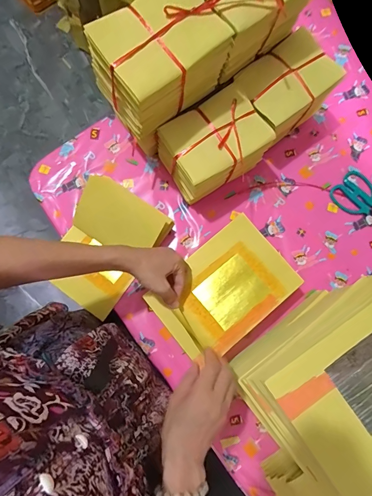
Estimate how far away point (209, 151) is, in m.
0.532
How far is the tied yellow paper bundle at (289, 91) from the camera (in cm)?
61.4
